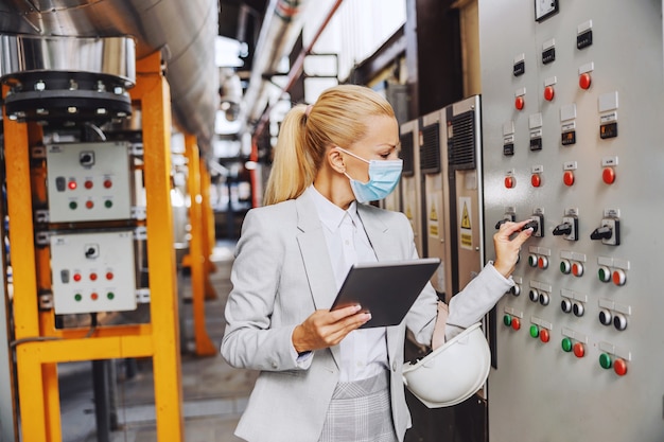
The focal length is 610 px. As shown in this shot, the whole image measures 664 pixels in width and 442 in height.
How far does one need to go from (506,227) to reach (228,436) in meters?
3.17

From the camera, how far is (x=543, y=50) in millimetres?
2070

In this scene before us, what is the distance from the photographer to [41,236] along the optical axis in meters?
3.33

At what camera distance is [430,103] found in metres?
4.40

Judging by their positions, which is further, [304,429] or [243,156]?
[243,156]

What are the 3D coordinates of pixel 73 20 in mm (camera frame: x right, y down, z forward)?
(-972, -754, 2293)

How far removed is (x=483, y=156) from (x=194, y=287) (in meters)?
5.23

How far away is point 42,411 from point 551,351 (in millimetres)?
2670

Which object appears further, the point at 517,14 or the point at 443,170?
the point at 443,170

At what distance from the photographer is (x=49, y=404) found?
3.43 m

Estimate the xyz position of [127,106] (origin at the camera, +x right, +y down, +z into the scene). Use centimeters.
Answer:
(-94, -53, 281)

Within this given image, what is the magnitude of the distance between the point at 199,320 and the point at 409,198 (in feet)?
12.7

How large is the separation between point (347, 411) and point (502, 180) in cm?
117

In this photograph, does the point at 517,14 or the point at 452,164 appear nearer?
the point at 517,14

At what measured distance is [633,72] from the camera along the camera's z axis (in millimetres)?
1634

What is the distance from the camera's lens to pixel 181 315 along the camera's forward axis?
6871 mm

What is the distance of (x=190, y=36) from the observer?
3.09m

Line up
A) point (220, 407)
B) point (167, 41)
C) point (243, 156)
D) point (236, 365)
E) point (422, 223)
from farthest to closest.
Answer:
1. point (243, 156)
2. point (220, 407)
3. point (422, 223)
4. point (167, 41)
5. point (236, 365)

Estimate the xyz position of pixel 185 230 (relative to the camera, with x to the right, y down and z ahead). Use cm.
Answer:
(-266, 17, 1102)

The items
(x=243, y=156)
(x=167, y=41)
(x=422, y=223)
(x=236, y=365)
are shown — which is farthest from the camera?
(x=243, y=156)

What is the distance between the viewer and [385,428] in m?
1.79

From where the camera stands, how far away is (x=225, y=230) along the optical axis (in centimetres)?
2538

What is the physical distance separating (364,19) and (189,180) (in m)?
3.00
